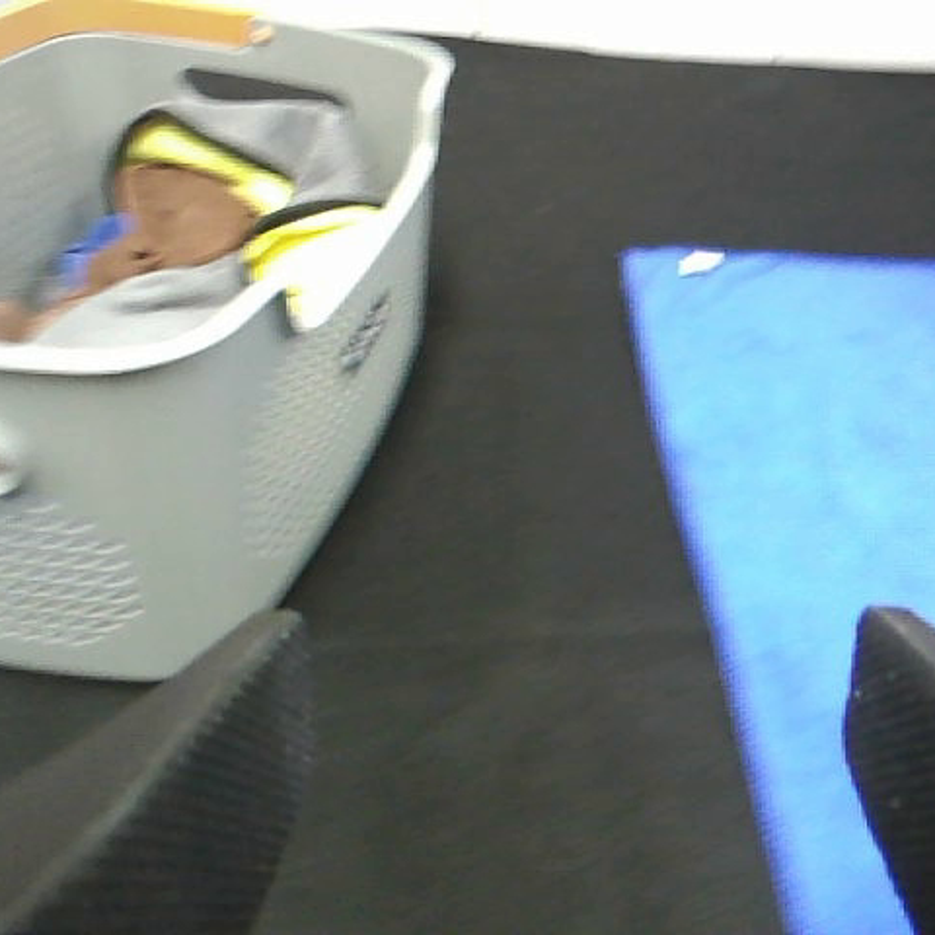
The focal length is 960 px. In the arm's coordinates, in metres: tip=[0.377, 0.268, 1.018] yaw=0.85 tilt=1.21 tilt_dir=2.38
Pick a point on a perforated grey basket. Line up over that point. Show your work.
Perforated grey basket: at (174, 476)
Where the gripper would land: below the image
Error right in the image ≈ -0.121 m
Error up in the image ≈ 0.171 m
Image right, in the arm's axes = (cos(yaw), sin(yaw)) = (cos(0.85), sin(0.85)) = (0.660, 0.751)
Image up, in the arm's axes = (-sin(yaw), cos(yaw)) = (-0.751, 0.660)
Move = error right × image right + error up × image up = -0.121 × (0.660, 0.751) + 0.171 × (-0.751, 0.660) = (-0.208, 0.022) m
Target = tip + move = (0.377, 0.268) + (-0.208, 0.022) = (0.169, 0.290) m
Distance to move = √((-0.208)² + 0.022²) = 0.209 m
Already lined up (within 0.02 m)? 0.209 ≥ 0.02, so no
